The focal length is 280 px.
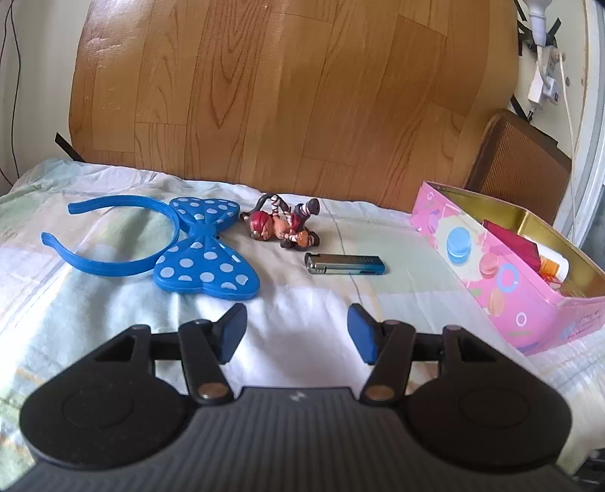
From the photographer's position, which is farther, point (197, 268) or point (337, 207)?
point (337, 207)

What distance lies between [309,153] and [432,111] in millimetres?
215

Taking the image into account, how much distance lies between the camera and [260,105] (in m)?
0.357

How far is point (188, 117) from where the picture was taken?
1.169 ft

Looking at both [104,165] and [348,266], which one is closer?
[348,266]

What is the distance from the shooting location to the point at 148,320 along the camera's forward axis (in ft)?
0.526

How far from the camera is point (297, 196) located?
0.421 m

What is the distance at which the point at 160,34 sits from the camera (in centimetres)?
28.5

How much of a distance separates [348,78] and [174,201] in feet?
0.935

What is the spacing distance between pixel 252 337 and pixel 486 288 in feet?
0.798

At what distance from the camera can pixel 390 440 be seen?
0.145 ft

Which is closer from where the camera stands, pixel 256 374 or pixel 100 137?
pixel 256 374

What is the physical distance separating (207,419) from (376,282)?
0.228 metres

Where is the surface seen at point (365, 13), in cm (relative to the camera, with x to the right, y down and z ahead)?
(9.7, -32.5, 28.9)

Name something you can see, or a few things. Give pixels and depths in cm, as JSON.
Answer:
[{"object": "pink box", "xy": [503, 272], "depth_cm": 22.7}, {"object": "blue polka-dot bow headband", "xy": [181, 242], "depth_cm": 21.9}, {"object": "pale bedspread", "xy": [302, 340], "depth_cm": 18.0}, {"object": "lighter", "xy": [345, 263], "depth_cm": 26.3}, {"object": "toy figurine", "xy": [285, 225], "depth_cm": 27.9}]

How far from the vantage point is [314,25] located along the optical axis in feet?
0.984

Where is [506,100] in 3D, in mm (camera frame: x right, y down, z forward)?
(384, -263, 360)

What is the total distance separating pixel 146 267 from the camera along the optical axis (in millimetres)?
188
